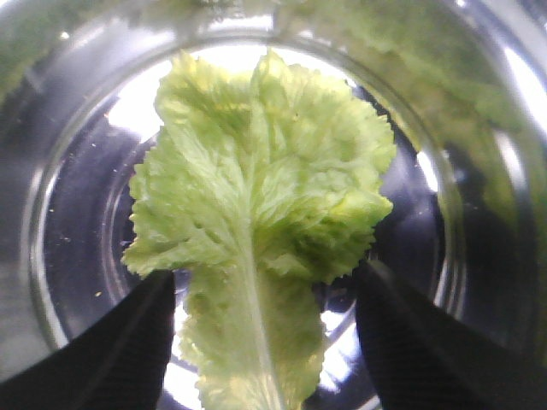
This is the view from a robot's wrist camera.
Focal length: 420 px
> Checking: how far is the spot at pixel x=398, y=49 from my camera right now? (in mm)
135
> Checking: how far is the spot at pixel x=428, y=309 from my camera right now? (in mm)
92
> Checking: how far is the spot at pixel x=455, y=44 from my camera right now? (in mm)
122
> Checking: how far is the spot at pixel x=149, y=26 from my camera right now? (in mm)
164
> Checking: how far is the spot at pixel x=340, y=249 from my camera right now? (in mm)
139
